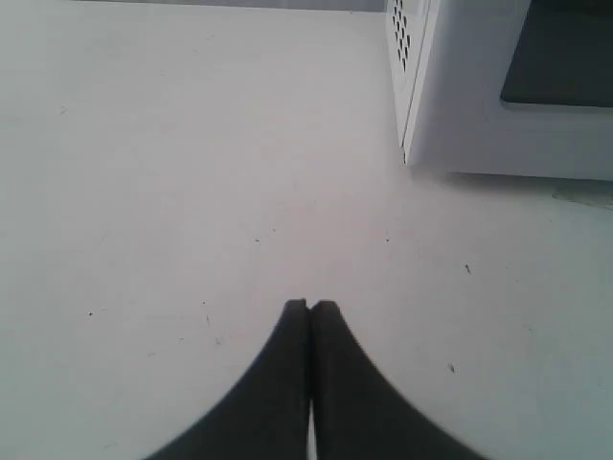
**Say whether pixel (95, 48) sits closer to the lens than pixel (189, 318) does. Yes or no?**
No.

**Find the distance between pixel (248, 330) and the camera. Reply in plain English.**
It's about 10.4in away.

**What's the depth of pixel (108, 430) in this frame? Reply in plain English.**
Somewhere near 8.7in.

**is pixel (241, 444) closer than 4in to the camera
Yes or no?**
Yes.

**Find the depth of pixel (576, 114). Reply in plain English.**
Approximately 13.1in.

